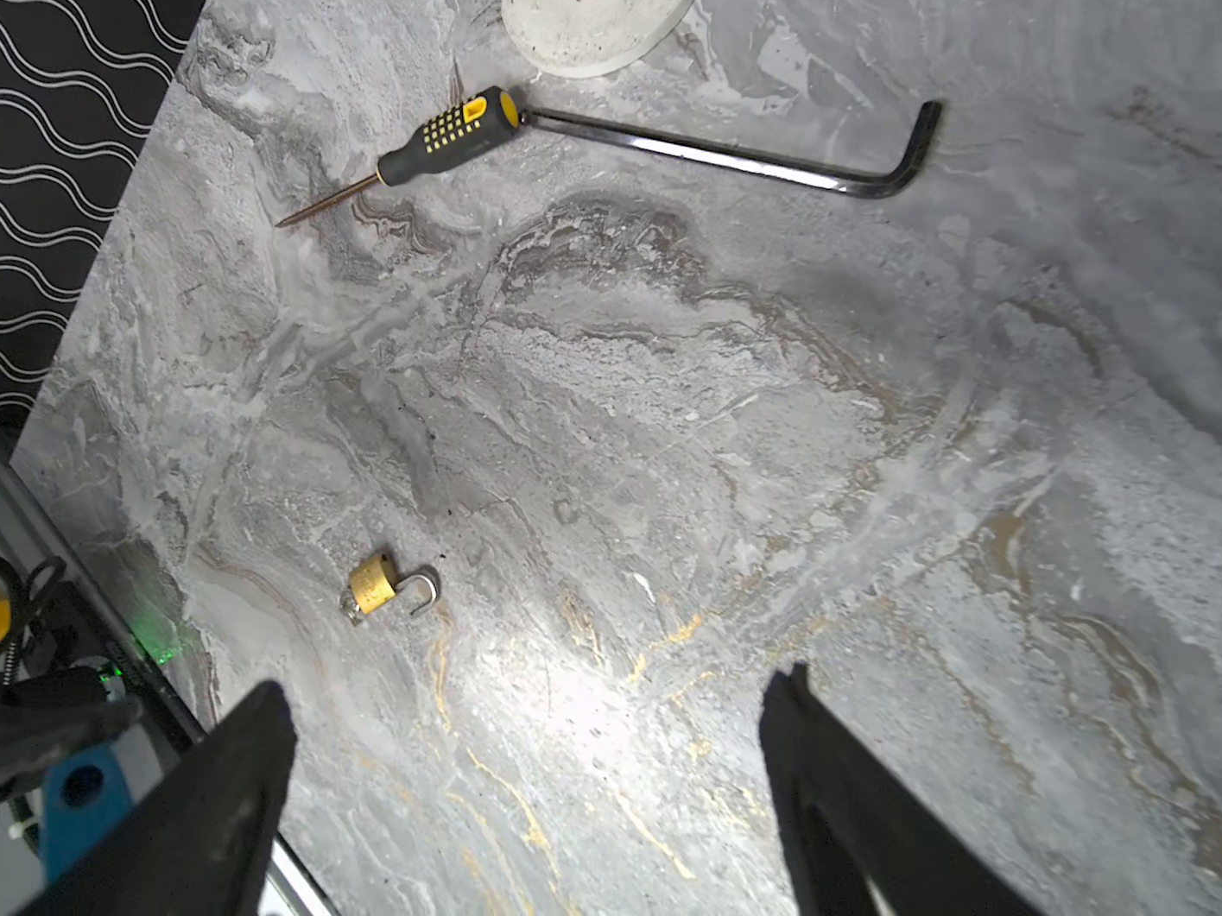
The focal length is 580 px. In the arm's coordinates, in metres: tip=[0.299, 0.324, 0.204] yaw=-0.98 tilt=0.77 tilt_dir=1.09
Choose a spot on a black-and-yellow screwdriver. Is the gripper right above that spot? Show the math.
Black-and-yellow screwdriver: pixel (478, 126)
Spot straight below the gripper: (695, 577)
Offset right in the image ~ -0.099 m
Offset up in the image ~ 0.223 m
Image right, in the arm's axes = (cos(yaw), sin(yaw)) = (cos(-0.98), sin(-0.98)) = (0.557, -0.830)
Image up, in the arm's axes = (-sin(yaw), cos(yaw)) = (0.830, 0.557)
Move = offset right * image right + offset up * image up = -0.099 * (0.557, -0.830) + 0.223 * (0.830, 0.557) = (0.130, 0.206) m
New position = tip + move = (0.299, 0.324) + (0.130, 0.206) = (0.429, 0.530) m
Length of the move = sqrt(0.130**2 + 0.206**2) = 0.244 m
Lined up (within 0.02 m)? 0.244 >= 0.02, so no
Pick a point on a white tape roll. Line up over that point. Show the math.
White tape roll: pixel (587, 18)
Spot straight below the gripper: (695, 577)
Offset right in the image ~ -0.039 m
Offset up in the image ~ 0.276 m
Image right, in the arm's axes = (cos(yaw), sin(yaw)) = (cos(-0.98), sin(-0.98)) = (0.557, -0.830)
Image up, in the arm's axes = (-sin(yaw), cos(yaw)) = (0.830, 0.557)
Move = offset right * image right + offset up * image up = -0.039 * (0.557, -0.830) + 0.276 * (0.830, 0.557) = (0.207, 0.186) m
New position = tip + move = (0.299, 0.324) + (0.207, 0.186) = (0.506, 0.510) m
Length of the move = sqrt(0.207**2 + 0.186**2) = 0.278 m
Lined up before the move (within 0.02 m)? 0.278 >= 0.02, so no
